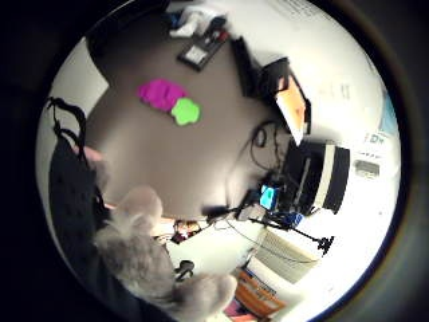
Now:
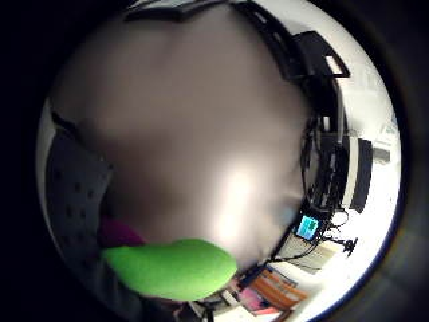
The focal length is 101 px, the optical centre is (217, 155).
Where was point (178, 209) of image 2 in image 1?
[189, 132]
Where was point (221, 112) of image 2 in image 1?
[208, 107]
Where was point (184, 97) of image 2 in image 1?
[198, 101]
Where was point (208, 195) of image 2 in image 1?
[199, 130]
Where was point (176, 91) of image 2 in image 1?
[196, 99]
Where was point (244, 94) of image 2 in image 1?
[218, 102]
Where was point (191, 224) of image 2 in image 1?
[191, 140]
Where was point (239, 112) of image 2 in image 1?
[214, 108]
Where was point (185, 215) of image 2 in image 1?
[191, 135]
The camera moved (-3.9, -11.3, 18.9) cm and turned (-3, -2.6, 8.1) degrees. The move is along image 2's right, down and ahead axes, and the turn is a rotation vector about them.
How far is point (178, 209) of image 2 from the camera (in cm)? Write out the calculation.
In image 1: (189, 132)
Lens distortion: too large to triangulate
Estimated depth ≈ 7.9 cm
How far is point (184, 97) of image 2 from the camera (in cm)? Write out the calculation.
In image 1: (198, 101)
Lens distortion: too large to triangulate
Estimated depth ≈ 7.1 cm
